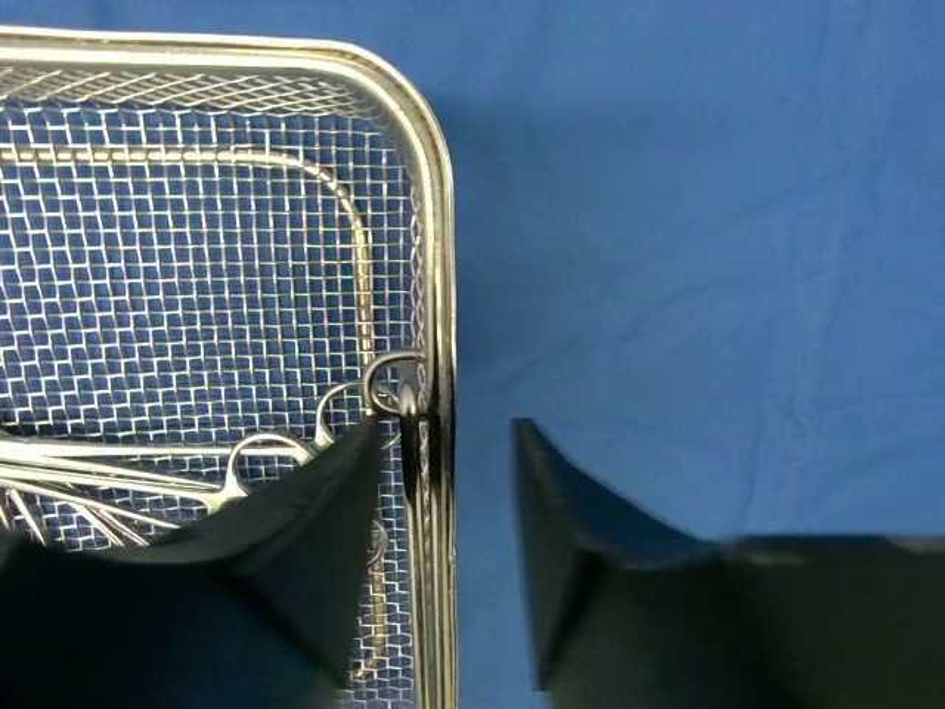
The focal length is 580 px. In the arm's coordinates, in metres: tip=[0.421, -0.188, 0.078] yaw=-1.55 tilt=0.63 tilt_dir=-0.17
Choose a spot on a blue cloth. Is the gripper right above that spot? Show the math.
Blue cloth: pixel (700, 185)
Spot straight below the gripper: (449, 427)
Offset right in the picture ≈ 0.091 m
Offset up in the picture ≈ 0.062 m
Picture right, in the arm's axes = (cos(yaw), sin(yaw)) = (cos(-1.55), sin(-1.55)) = (0.021, -1.000)
Picture up, in the arm's axes = (-sin(yaw), cos(yaw)) = (1.000, 0.021)
Move = offset right · picture right + offset up · picture up = 0.091 · (0.021, -1.000) + 0.062 · (1.000, 0.021) = (0.064, -0.090) m
Goal = tip + move = (0.421, -0.188) + (0.064, -0.090) = (0.485, -0.278) m
Length of the move = √(0.064² + (-0.090)²) = 0.110 m
Lined up (within 0.02 m)? 0.110 ≥ 0.02, so no
